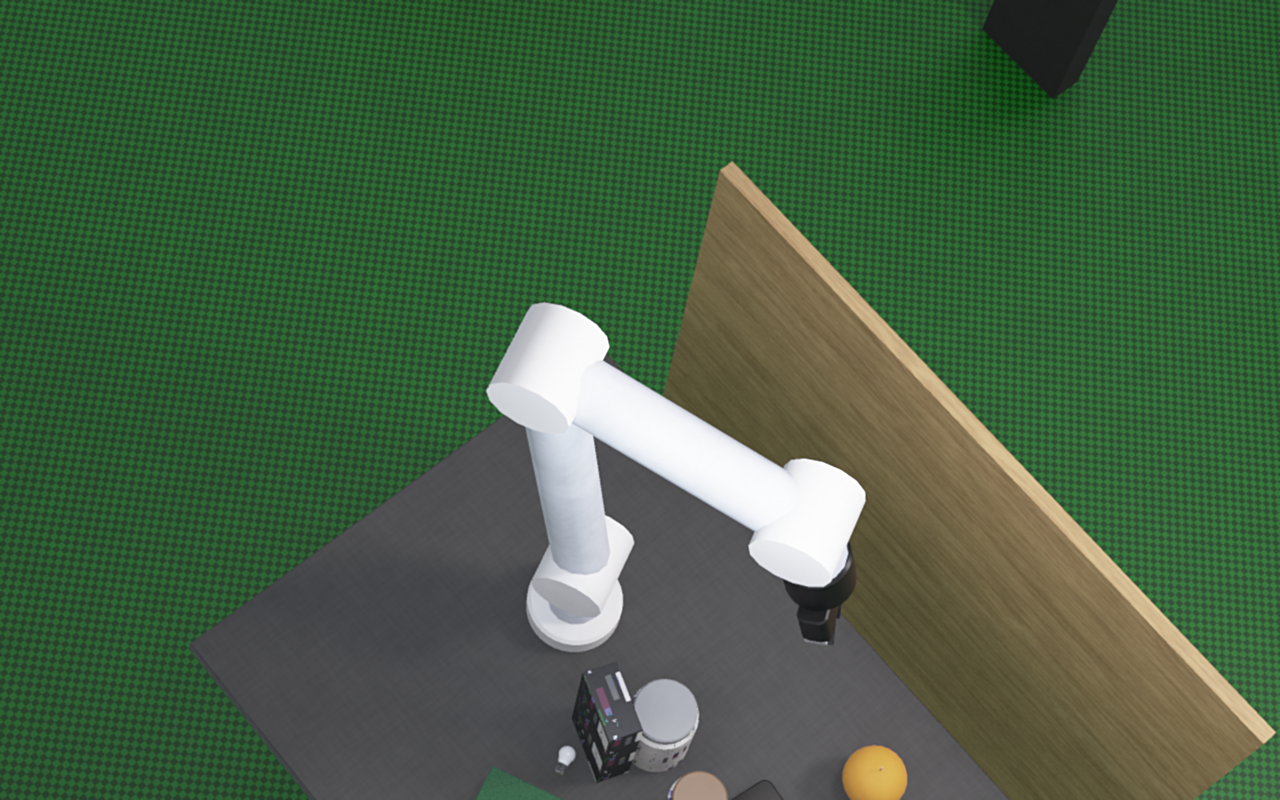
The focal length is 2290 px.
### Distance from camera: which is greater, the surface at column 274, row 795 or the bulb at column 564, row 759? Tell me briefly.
The surface at column 274, row 795 is farther.

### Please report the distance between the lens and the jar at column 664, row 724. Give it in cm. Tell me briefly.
I'd estimate 257 cm.

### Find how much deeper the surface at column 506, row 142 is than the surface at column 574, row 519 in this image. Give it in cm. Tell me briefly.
The gap is 154 cm.

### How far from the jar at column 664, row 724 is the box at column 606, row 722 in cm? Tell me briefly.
Close to 9 cm.

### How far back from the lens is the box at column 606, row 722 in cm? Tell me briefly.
It's roughly 251 cm from the lens.

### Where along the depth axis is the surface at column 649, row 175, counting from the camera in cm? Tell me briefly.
Looks like 397 cm.

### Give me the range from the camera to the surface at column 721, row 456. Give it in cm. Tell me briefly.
That's 220 cm.

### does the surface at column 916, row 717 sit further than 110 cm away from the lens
Yes.

